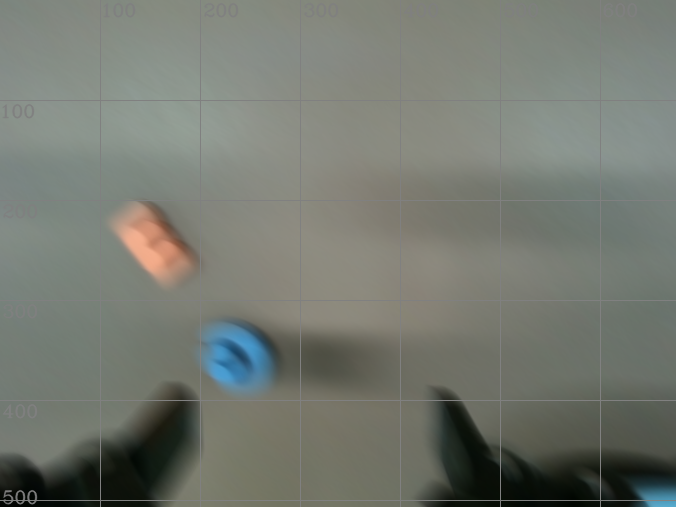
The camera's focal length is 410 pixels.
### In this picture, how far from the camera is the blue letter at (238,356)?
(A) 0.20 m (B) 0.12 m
A

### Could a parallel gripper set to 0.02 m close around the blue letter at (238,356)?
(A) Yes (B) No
B

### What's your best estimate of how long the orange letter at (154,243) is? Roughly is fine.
0.03 m.

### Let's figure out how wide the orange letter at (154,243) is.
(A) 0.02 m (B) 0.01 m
A

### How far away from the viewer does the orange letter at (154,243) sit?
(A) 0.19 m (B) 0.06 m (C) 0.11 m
A

